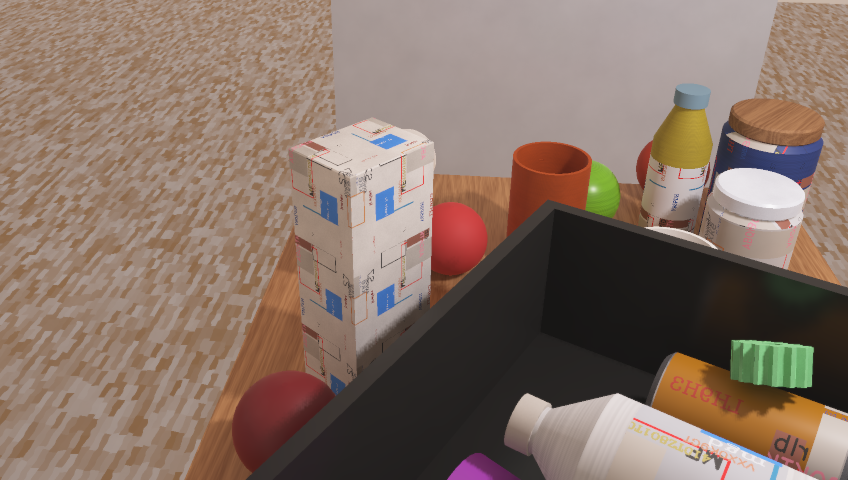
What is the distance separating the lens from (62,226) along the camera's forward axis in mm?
2395

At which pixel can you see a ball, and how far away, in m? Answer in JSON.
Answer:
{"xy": [456, 238], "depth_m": 0.695}

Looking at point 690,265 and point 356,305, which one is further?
point 690,265

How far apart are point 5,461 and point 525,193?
1.385m

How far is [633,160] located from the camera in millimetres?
1083

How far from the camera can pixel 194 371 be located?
72.65 inches

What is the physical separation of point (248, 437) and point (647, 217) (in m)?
0.443

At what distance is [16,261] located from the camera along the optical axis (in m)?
2.228

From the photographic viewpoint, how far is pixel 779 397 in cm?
50.1

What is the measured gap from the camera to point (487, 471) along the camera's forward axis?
1.390 ft

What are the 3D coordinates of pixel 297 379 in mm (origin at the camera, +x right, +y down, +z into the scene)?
(-80, 88, 505)

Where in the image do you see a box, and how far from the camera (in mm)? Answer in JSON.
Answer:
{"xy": [360, 243], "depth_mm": 504}

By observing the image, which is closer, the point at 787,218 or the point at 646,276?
the point at 646,276

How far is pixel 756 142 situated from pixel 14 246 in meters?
2.173

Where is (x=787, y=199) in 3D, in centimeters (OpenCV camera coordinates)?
(29.1, -3.2, 63.9)

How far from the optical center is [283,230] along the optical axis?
239.8 centimetres

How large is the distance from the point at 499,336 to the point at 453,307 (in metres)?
0.099

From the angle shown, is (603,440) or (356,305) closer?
(603,440)

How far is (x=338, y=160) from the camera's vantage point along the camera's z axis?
1.621 ft
